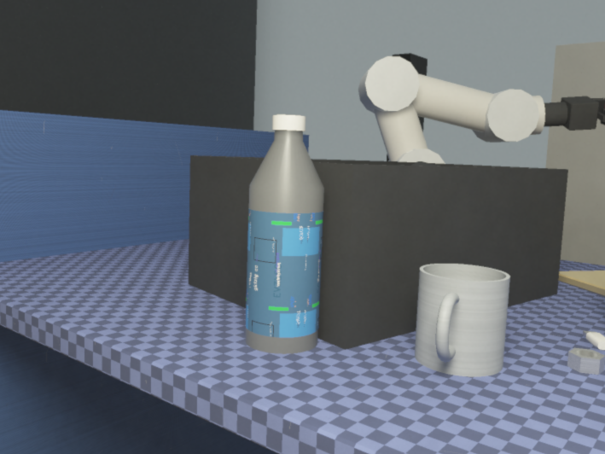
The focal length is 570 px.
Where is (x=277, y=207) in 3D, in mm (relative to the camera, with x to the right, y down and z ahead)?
(-21, -17, 491)

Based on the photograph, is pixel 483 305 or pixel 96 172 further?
pixel 96 172

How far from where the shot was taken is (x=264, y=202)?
1.625ft

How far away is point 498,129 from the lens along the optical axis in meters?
1.092

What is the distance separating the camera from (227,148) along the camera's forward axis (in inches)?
46.75

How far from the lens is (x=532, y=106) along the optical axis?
3.568 feet

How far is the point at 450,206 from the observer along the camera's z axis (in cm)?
60.1

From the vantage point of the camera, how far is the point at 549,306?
70.9 centimetres

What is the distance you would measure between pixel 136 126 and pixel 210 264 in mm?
416

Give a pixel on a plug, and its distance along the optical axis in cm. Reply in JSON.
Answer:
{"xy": [597, 340], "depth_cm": 55.3}

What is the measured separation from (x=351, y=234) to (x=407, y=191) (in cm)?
8.3

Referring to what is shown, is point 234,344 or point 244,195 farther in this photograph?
point 244,195

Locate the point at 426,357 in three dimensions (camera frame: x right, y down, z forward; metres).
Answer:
(0.106, 0.111, 0.489)

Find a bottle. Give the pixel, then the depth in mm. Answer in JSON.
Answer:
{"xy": [284, 245], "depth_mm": 495}

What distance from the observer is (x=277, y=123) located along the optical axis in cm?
50.4

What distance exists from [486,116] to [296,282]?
29.14 inches

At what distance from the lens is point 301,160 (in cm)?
50.2

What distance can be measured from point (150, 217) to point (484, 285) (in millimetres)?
733

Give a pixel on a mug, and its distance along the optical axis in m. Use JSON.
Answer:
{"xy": [468, 319], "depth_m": 0.466}

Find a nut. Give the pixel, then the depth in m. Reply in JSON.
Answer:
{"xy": [586, 361], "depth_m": 0.487}
